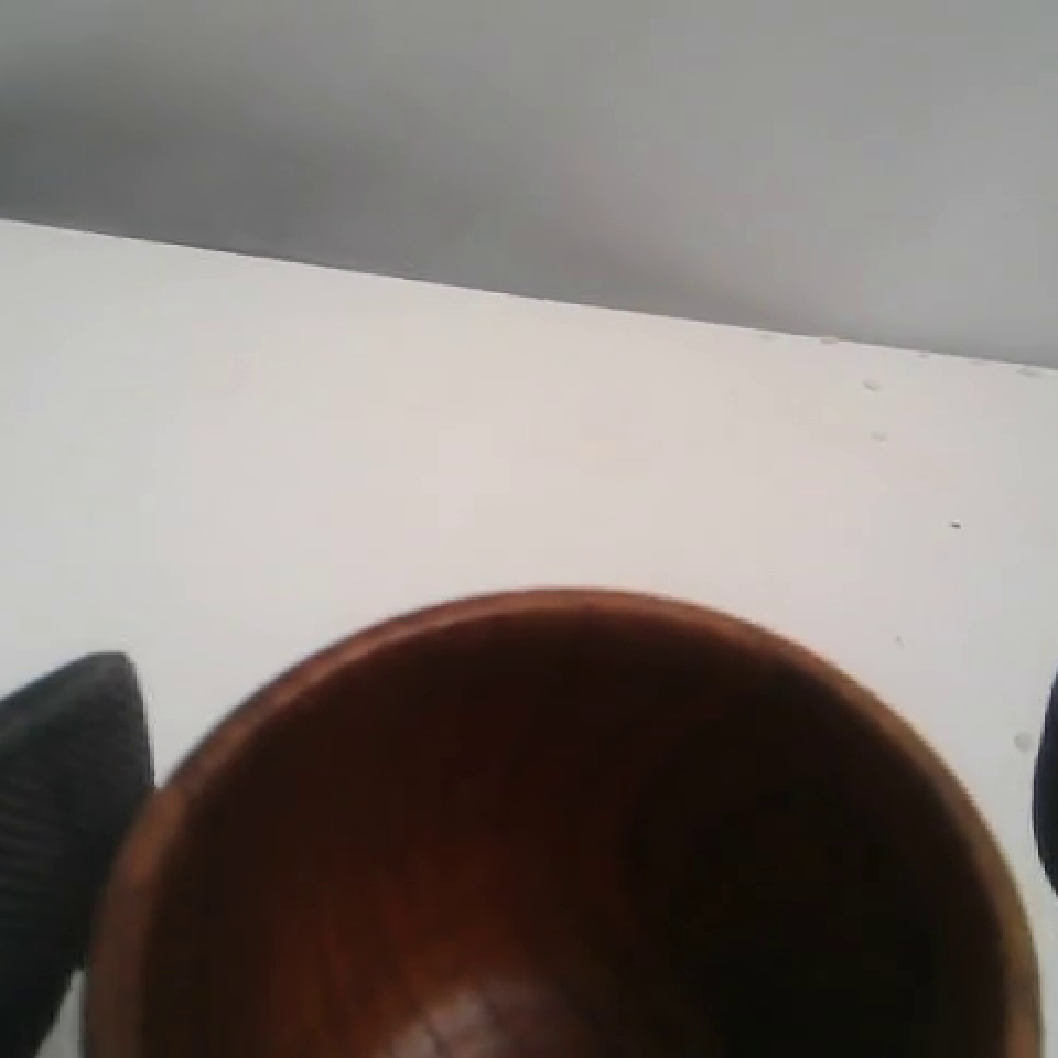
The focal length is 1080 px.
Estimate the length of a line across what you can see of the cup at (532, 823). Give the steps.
Physical size ≈ 6.3 cm
Opposite edges: (139, 823), (984, 823)
Size in pixels = 984 − 139 = 845 px
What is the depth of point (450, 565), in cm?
23.1
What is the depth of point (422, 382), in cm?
29.2
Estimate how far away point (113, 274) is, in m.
0.331
